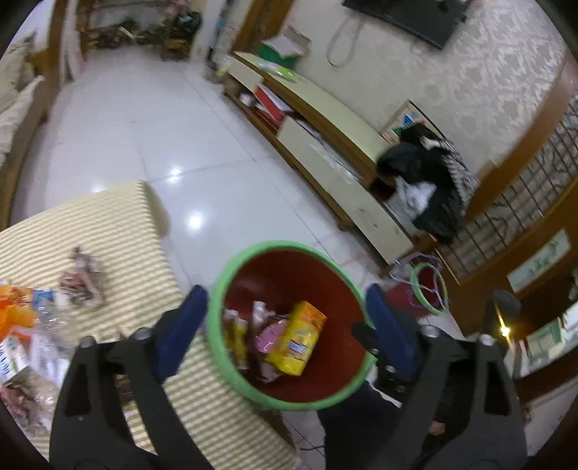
Compute the depth of the TV cabinet near (325,144) in camera coordinates. Answer in a sentence. The TV cabinet near (325,144) appears at a camera distance of 107.6 cm.
Compute the depth of point (245,310) in camera coordinates. Answer in a sentence. Point (245,310) appears at a camera distance of 46.4 cm.
Compute the depth of the flattened yellow carton near (237,338) in camera coordinates. Answer in a sentence. The flattened yellow carton near (237,338) appears at a camera distance of 39.2 cm.
Compute the depth of the yellow-orange snack box near (294,338) in camera coordinates. Answer in a sentence. The yellow-orange snack box near (294,338) appears at a camera distance of 34.7 cm.
Compute the depth of point (196,272) in camera coordinates. Answer in a sentence. Point (196,272) appears at a camera distance of 72.8 cm.
